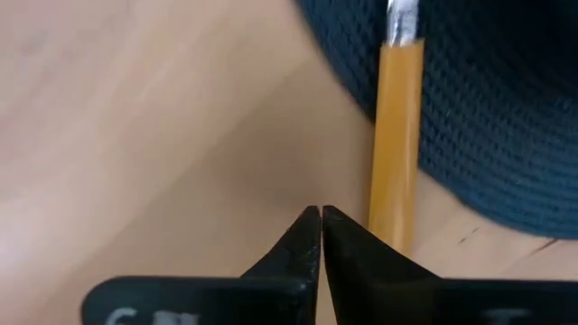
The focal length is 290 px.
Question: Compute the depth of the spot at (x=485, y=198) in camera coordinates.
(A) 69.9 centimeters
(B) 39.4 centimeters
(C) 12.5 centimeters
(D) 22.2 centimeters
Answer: C

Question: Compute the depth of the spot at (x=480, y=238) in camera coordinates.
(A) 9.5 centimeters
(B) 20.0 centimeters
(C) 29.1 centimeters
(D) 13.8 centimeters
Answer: D

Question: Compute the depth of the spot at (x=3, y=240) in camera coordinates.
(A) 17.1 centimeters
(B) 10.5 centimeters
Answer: B

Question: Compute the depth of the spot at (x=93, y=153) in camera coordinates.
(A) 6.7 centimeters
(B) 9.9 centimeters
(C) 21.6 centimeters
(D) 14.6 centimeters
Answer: B

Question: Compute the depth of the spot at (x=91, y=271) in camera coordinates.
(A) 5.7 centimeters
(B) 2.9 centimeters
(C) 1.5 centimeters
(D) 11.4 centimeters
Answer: D

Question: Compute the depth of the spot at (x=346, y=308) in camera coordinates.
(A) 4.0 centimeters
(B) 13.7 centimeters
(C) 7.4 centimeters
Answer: C

